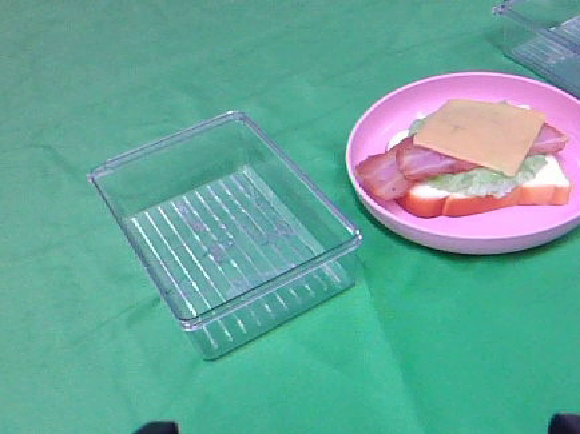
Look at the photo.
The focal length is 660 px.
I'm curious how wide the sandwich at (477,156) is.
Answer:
around 0.159 m
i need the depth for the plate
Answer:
around 0.500 m
